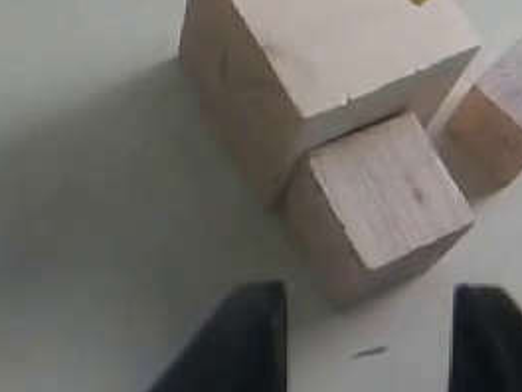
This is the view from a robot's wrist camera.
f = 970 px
### How much is the width of the small cube at (376, 208)?
[A] 3.7 centimeters [B] 6.4 centimeters
B

### From the camera, how far is the small cube at (376, 208)?
[A] 75.1 centimeters [B] 35.8 centimeters [C] 330.2 centimeters [D] 157.5 centimeters
B

